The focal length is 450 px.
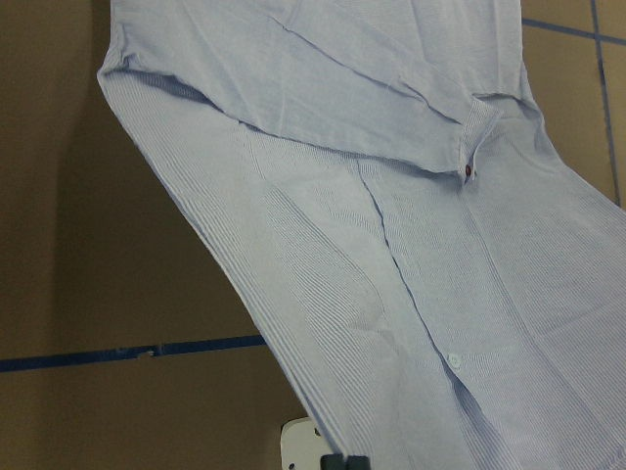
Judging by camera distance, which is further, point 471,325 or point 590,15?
point 590,15

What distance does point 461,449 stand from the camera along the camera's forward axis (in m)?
0.352

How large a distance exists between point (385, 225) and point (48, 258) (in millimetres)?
301

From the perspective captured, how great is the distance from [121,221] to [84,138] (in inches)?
3.22

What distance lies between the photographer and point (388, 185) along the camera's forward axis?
0.464m

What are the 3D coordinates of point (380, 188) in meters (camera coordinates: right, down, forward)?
(0.067, -0.049, 0.456)

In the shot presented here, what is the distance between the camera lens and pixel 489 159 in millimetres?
549

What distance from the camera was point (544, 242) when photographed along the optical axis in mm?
490

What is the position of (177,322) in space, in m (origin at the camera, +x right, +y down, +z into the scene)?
(-0.126, 0.079, 0.421)

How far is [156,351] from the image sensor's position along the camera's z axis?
41.2cm

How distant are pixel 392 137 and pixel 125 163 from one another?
265 millimetres

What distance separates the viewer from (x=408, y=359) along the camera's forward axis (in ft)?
1.215

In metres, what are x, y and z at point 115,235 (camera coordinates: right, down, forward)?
(-0.178, -0.002, 0.411)

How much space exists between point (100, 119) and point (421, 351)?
1.161ft

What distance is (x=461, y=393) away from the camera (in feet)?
1.268

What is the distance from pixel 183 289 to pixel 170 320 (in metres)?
0.031

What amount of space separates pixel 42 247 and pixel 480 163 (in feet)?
1.526

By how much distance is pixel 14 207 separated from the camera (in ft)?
1.262

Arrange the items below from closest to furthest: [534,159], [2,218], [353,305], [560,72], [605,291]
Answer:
1. [353,305]
2. [2,218]
3. [605,291]
4. [534,159]
5. [560,72]

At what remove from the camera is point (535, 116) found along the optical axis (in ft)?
1.977

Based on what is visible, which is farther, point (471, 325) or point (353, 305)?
point (471, 325)

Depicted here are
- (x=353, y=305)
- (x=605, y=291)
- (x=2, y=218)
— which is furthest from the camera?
(x=605, y=291)

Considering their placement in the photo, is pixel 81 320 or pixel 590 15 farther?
pixel 590 15
